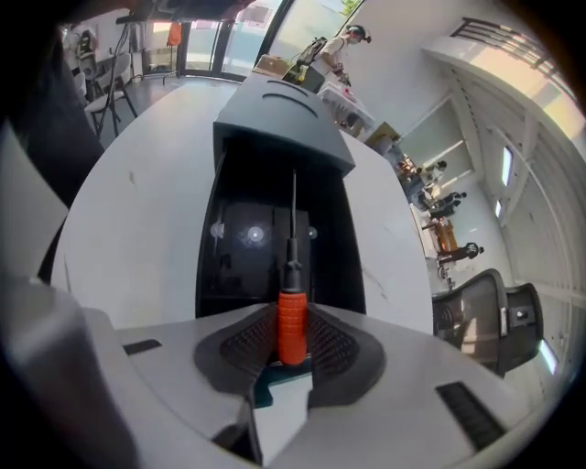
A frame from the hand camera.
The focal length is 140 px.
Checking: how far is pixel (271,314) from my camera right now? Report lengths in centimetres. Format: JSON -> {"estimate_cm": 8.9}
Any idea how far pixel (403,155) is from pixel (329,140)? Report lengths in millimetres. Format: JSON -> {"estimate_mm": 3757}
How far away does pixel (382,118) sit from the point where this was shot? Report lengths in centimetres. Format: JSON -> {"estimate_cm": 215.1}
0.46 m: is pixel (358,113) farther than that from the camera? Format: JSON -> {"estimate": true}
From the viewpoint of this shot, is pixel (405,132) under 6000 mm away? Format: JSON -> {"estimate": true}
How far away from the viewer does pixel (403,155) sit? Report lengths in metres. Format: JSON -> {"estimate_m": 2.426}
